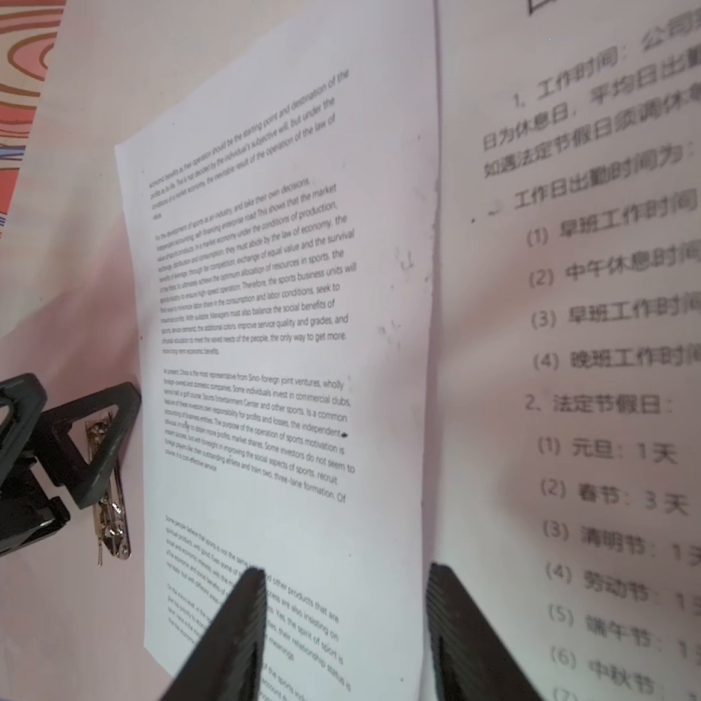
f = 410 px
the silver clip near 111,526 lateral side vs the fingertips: left
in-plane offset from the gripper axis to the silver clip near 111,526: left by 165 mm, down by 148 mm
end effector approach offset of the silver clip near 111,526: 153 mm
